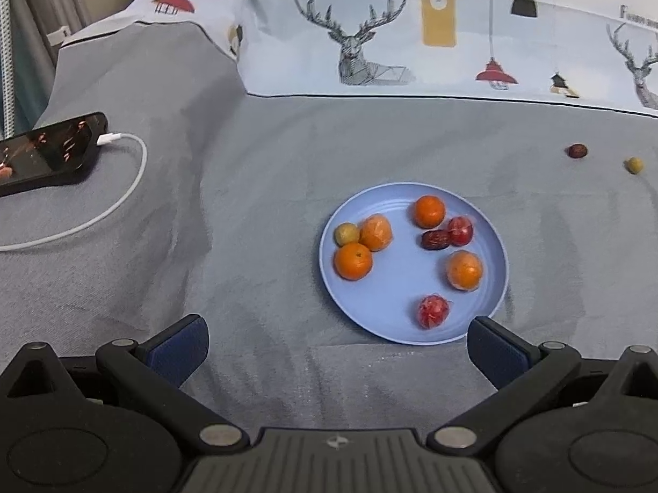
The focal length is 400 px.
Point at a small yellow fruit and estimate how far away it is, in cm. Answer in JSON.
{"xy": [347, 233], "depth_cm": 41.7}
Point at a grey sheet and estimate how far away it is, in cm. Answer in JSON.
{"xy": [619, 260], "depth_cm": 41.8}
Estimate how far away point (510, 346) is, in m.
0.106
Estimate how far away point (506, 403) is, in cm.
6.8
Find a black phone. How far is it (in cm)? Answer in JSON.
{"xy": [49, 155], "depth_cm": 28.0}
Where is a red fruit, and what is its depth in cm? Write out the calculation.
Location: (434, 308)
Edges: (433, 294), (433, 327)
Span in pixels = 327 - 294 = 33 px
True span ~ 3.2 cm
Depth = focal length * true span / span in pixels = 400 * 3.2 / 33 = 38.8 cm
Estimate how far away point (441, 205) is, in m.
0.443
